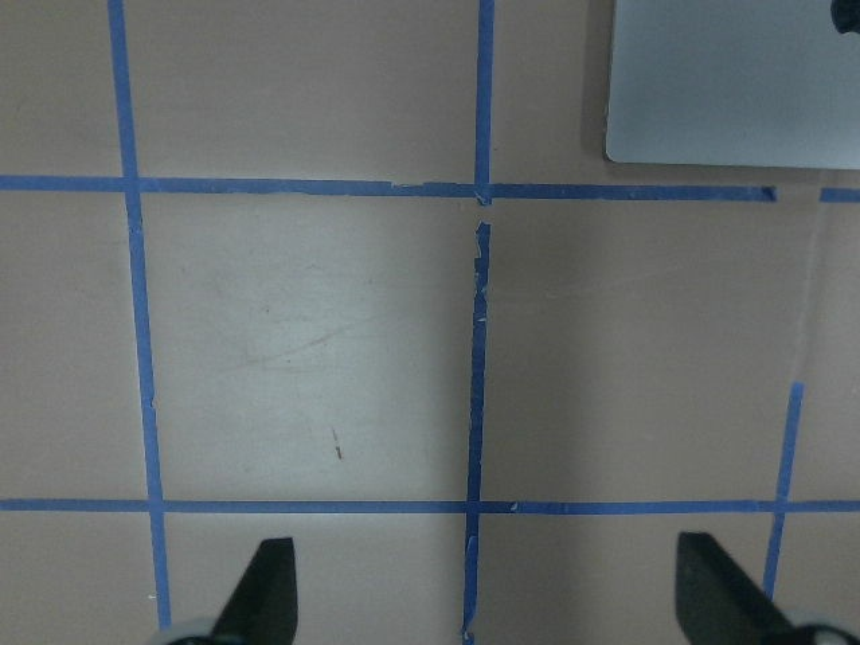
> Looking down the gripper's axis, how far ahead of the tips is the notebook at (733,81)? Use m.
0.280m
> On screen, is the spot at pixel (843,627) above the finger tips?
no
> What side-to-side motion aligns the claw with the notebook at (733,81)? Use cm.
18.5cm to the right
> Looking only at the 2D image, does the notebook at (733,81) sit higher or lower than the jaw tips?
higher
